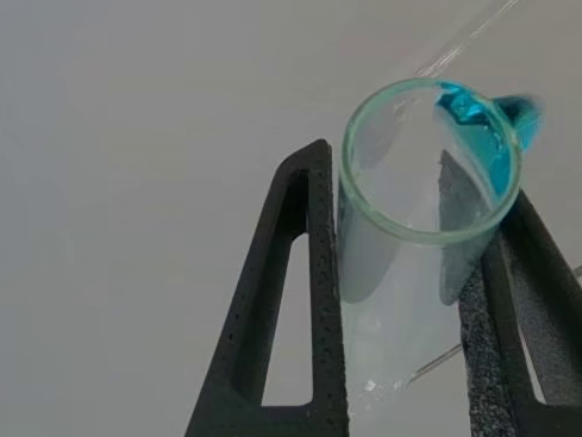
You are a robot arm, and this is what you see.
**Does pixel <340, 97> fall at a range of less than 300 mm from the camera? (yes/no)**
no

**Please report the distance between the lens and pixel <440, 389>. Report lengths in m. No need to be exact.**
0.44 m from the camera.

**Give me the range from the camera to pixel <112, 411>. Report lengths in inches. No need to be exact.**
Its depth is about 20 in.

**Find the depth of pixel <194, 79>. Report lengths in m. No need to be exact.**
About 0.48 m from the camera.

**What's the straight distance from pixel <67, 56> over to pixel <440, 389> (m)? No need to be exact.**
Around 0.32 m, point to point.

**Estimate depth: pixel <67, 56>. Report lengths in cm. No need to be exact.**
It's roughly 51 cm from the lens.

